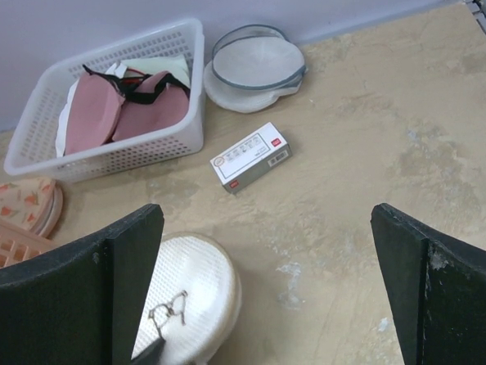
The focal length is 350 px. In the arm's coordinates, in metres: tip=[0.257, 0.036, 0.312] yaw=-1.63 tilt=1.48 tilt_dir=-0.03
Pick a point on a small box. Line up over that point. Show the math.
Small box: at (254, 155)
Where the gripper would land: (351, 329)
Offset right in the image ≈ -0.104 m
Offset up in the image ≈ 0.236 m
Image right, in the arm's axes = (cos(yaw), sin(yaw)) = (cos(-1.63), sin(-1.63)) = (-0.059, -0.998)
Image up, in the arm's axes = (-sin(yaw), cos(yaw)) = (0.998, -0.059)
Move = offset right * image right + offset up * image up = -0.104 * (-0.059, -0.998) + 0.236 * (0.998, -0.059) = (0.242, 0.090) m
Goal = tip + move = (0.257, 0.036) + (0.242, 0.090) = (0.499, 0.126) m
Distance to move = sqrt(0.242^2 + 0.090^2) = 0.258 m
Lined up before moving (within 0.02 m)? 0.258 >= 0.02, so no
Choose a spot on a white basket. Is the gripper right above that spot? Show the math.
White basket: at (173, 141)
Where the gripper would land: (351, 329)
Offset right in the image ≈ -0.227 m
Offset up in the image ≈ 0.269 m
Image right, in the arm's axes = (cos(yaw), sin(yaw)) = (cos(-1.63), sin(-1.63)) = (-0.059, -0.998)
Image up, in the arm's axes = (-sin(yaw), cos(yaw)) = (0.998, -0.059)
Move = offset right * image right + offset up * image up = -0.227 * (-0.059, -0.998) + 0.269 * (0.998, -0.059) = (0.282, 0.211) m
Goal = tip + move = (0.257, 0.036) + (0.282, 0.211) = (0.539, 0.247) m
Distance to move = sqrt(0.282^2 + 0.211^2) = 0.352 m
Lined up (within 0.02 m)? 0.352 >= 0.02, so no
